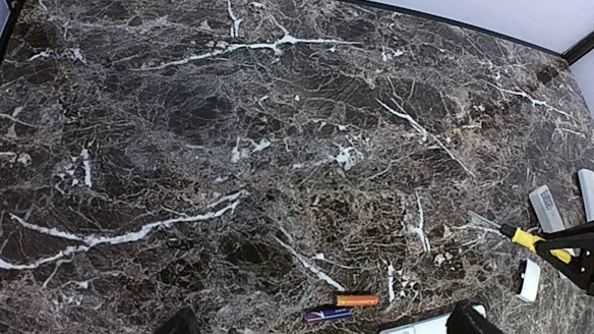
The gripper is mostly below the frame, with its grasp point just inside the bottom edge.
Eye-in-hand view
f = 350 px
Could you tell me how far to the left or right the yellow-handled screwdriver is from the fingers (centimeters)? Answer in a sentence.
The side offset from the fingertips to the yellow-handled screwdriver works out to 25.7 cm to the right.
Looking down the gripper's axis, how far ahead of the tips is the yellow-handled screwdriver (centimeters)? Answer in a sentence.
Along where the gripper points, the separation between its tips and the yellow-handled screwdriver is 21.6 cm.
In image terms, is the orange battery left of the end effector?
No
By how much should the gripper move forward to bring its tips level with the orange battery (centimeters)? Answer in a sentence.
In the pointing direction, the distance still to close between the jaws and the orange battery is 15.5 cm.
